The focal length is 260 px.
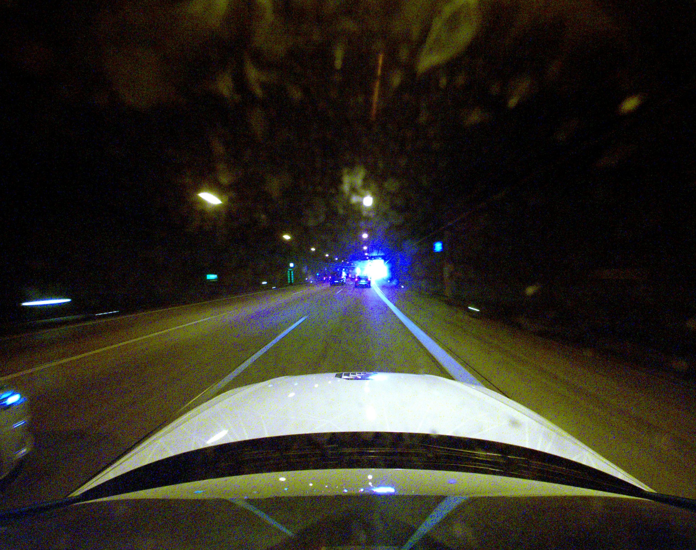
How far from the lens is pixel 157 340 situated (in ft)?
20.9

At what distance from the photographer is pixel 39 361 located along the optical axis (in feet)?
16.2

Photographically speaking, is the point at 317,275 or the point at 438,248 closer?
the point at 438,248

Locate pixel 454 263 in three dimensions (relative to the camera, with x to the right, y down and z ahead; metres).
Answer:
(5.58, -0.52, 14.35)

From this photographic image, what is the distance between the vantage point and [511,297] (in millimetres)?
9030

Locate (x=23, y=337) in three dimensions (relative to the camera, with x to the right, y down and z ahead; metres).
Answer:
(-8.78, 1.70, 6.94)

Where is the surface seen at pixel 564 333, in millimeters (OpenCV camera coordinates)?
(4672, 1318, 5761)

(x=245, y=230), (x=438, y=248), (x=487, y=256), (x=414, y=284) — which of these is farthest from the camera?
(x=414, y=284)

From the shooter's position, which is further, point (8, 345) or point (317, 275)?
point (317, 275)

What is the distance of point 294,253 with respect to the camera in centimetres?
3856

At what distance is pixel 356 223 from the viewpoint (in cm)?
1841

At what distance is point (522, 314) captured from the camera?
8.26 metres

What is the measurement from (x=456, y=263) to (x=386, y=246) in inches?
862

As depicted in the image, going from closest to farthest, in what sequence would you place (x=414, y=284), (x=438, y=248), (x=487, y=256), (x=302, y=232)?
(x=487, y=256) < (x=438, y=248) < (x=302, y=232) < (x=414, y=284)

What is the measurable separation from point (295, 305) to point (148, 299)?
7584 mm

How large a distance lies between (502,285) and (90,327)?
45.9 ft

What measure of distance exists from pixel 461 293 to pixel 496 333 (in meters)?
7.39

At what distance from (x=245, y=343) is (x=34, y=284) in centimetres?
880

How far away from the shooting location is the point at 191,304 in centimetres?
1489

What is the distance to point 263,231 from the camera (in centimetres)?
1971

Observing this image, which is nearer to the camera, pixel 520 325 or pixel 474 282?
pixel 520 325

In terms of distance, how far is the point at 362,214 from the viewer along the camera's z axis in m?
15.0

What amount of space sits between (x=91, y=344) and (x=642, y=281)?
11664mm
